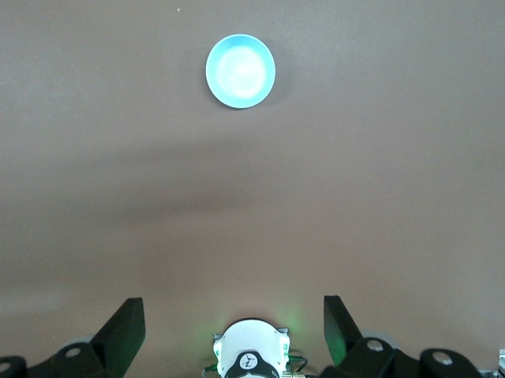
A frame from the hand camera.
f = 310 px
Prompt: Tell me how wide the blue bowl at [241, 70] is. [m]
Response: 0.122 m

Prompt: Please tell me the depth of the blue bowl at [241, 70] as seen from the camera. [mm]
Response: 555 mm

